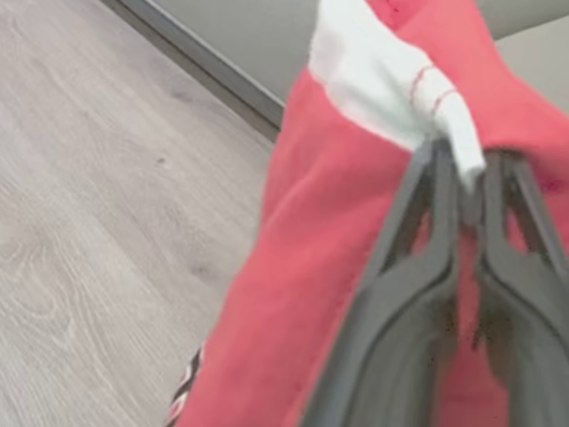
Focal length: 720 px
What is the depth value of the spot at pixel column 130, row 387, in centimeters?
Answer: The camera sees the spot at pixel column 130, row 387 at a depth of 85.3 cm.
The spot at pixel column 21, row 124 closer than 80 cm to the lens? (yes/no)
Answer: No
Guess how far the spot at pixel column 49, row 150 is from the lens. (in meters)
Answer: Looking through the camera, the spot at pixel column 49, row 150 is about 1.177 m away.
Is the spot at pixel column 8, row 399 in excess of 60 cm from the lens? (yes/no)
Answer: Yes
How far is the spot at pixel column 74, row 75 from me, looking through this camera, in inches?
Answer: The estimated depth of the spot at pixel column 74, row 75 from the camera is 53.2 in.
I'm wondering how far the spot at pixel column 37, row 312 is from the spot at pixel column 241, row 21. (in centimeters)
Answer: A straight line from the spot at pixel column 241, row 21 to the spot at pixel column 37, row 312 would be 48.1 cm long.
